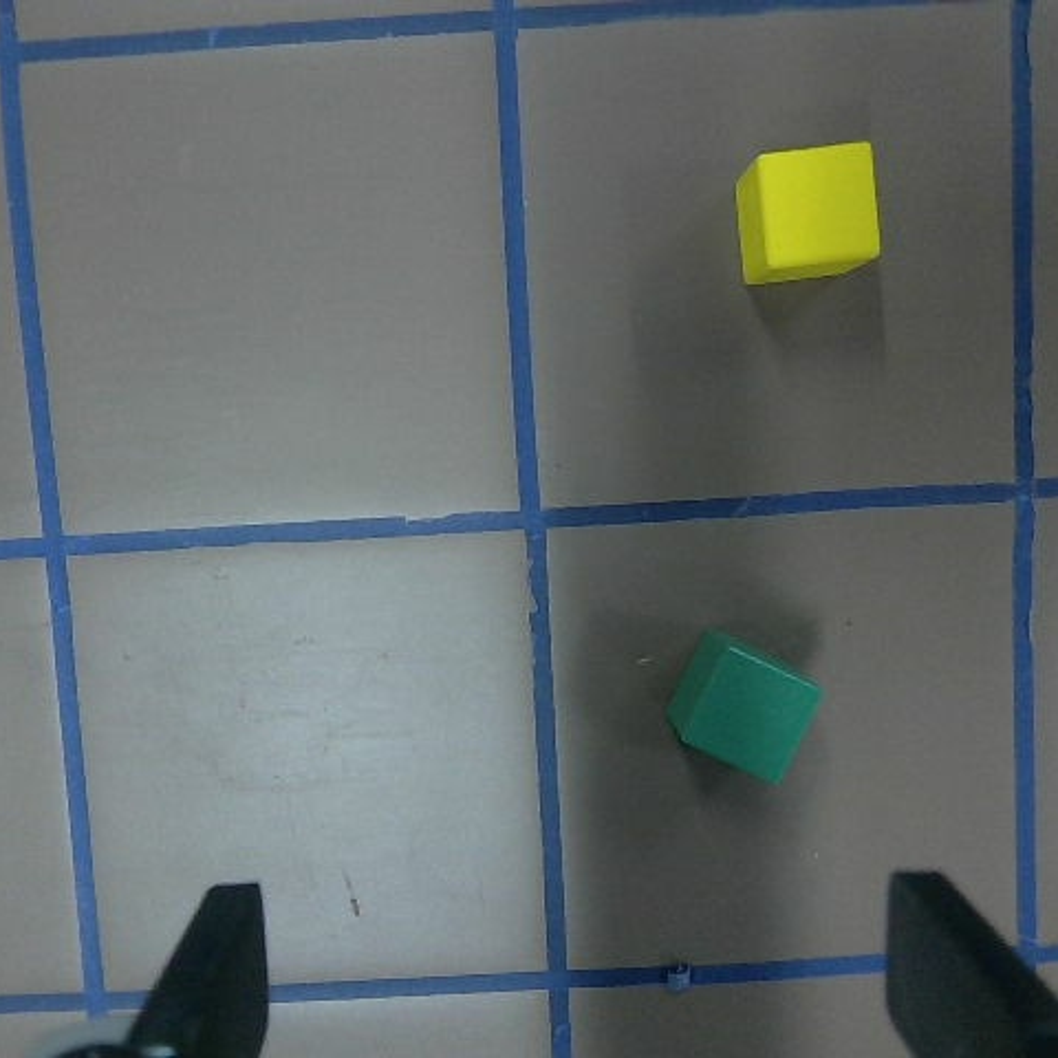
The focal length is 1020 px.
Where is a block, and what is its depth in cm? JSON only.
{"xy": [807, 210], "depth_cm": 44.1}
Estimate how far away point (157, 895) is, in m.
0.53
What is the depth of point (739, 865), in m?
0.52
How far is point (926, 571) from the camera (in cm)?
50.6
